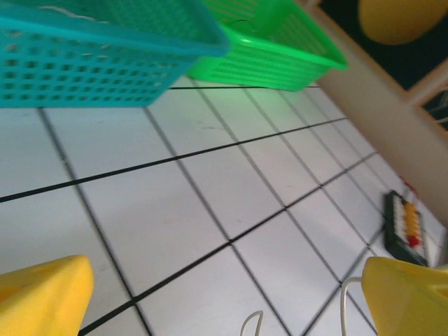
(1) distance from fingertips to the small connector board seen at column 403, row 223?
Solution: About 17.1 inches from the small connector board.
(2) Compute the x-y correction (tool frame, no approach) needed to point the gripper at the teal basket seen at column 72, row 52.
Solution: 4.1 inches left and 2.4 inches up.
(3) Looking down from my wrist, is the green basket seen at column 281, row 50 off to my left? Return a boolean.
Solution: false
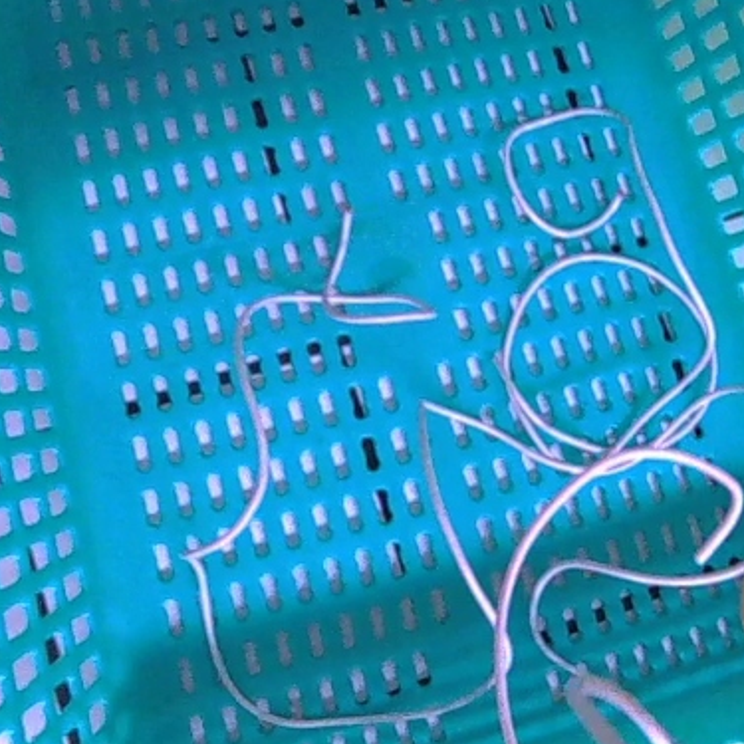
(4) distance from fingertips to the teal basket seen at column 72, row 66?
Solution: About 7.4 inches from the teal basket.
